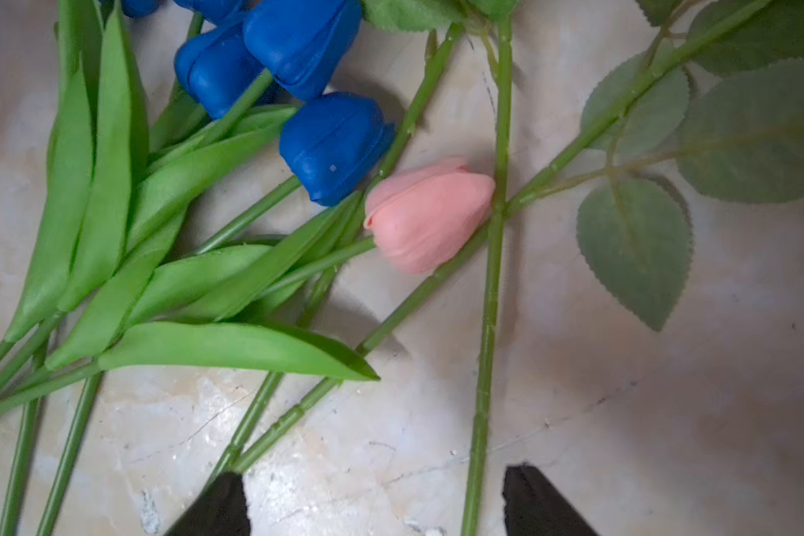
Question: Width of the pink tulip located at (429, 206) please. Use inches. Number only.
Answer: 1.5

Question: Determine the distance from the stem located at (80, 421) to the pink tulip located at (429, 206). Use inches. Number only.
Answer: 6.8

